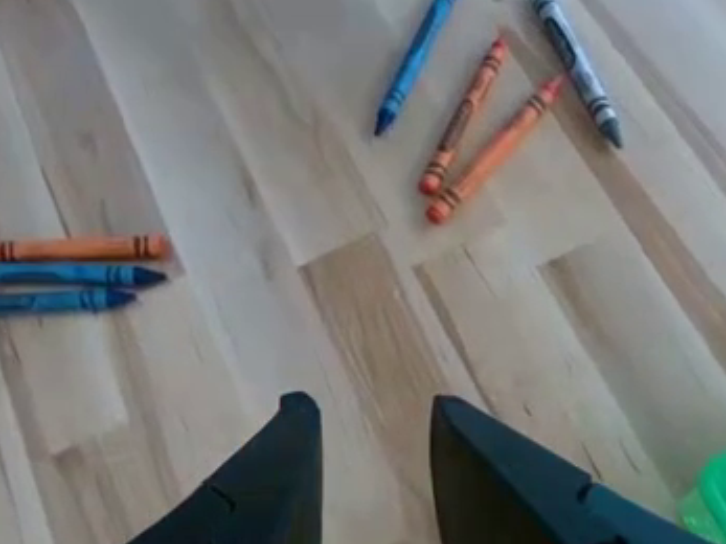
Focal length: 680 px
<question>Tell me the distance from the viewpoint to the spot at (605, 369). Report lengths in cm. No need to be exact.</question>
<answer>27cm</answer>
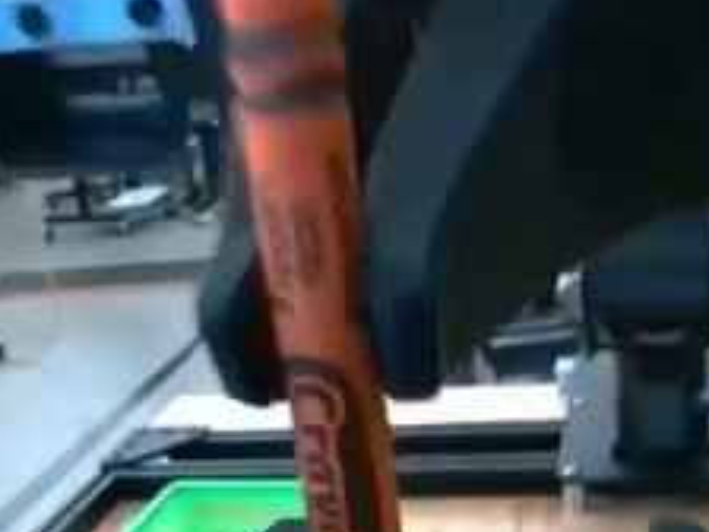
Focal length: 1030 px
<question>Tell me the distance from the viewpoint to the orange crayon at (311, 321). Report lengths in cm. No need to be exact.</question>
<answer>8cm</answer>
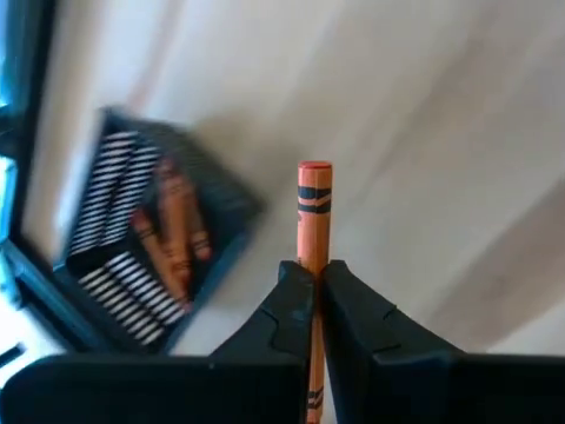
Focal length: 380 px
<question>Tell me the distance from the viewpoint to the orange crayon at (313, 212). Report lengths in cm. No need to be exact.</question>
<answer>9cm</answer>
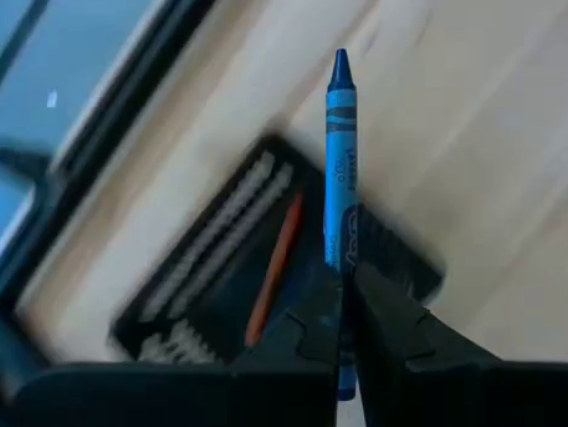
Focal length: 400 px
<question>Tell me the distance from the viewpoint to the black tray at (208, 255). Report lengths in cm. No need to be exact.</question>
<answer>25cm</answer>
